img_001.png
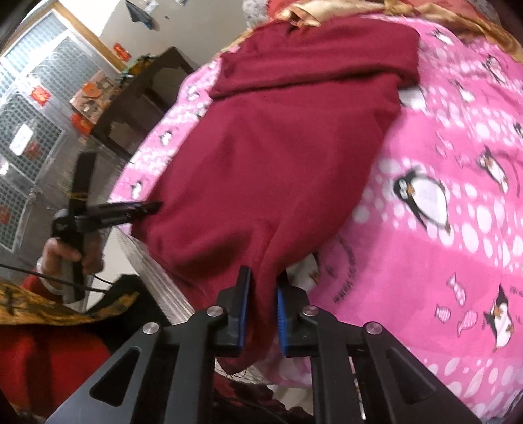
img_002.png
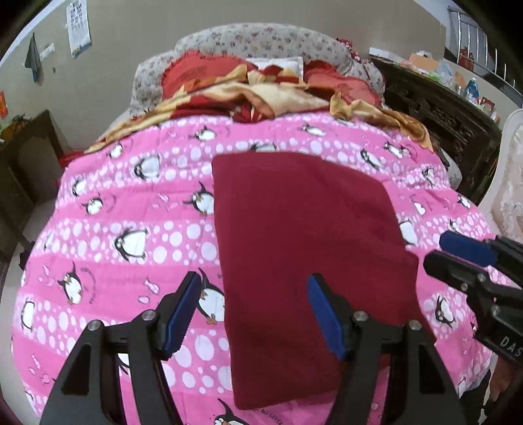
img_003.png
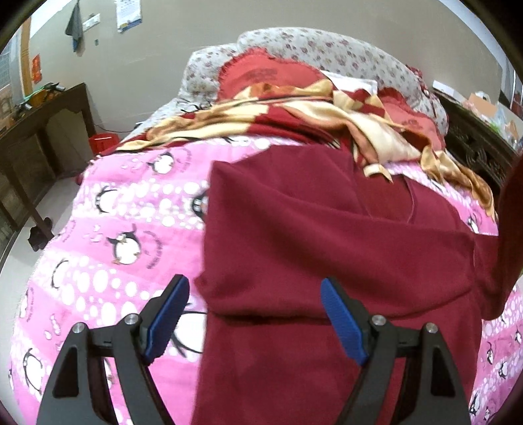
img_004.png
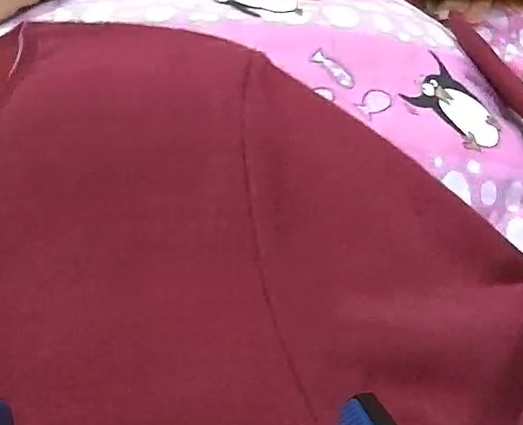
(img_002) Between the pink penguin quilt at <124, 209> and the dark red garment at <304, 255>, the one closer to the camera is the dark red garment.
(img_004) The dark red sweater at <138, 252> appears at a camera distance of 6.3 inches.
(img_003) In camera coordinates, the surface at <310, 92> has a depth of 16.5 inches.
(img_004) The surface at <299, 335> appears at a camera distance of 6.0 inches.
